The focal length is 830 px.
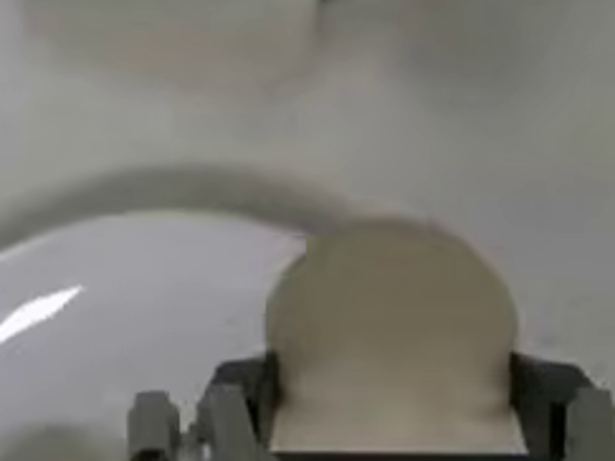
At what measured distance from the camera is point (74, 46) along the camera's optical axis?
0.435 meters

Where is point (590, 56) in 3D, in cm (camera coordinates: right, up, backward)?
(16.6, 10.1, -47.0)

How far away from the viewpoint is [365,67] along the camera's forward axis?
0.454 meters

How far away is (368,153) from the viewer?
1.477ft

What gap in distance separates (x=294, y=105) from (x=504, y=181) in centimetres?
12.5

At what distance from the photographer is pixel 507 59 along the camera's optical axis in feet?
1.523

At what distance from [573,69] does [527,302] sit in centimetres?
13.7

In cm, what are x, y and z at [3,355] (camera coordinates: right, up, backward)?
(-14.3, -5.8, -40.5)

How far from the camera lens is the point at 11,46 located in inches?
16.98

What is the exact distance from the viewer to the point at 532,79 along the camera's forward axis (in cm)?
46.5

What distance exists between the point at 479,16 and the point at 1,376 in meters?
0.315

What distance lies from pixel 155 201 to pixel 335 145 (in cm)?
9.9

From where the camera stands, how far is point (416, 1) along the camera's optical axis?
0.460 m

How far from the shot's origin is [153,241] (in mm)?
409

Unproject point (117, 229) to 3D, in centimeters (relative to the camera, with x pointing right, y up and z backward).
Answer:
(-9.2, 0.1, -41.2)

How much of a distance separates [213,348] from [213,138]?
0.358 feet

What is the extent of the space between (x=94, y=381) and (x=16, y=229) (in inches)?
3.38

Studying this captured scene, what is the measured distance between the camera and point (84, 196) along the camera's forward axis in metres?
0.430
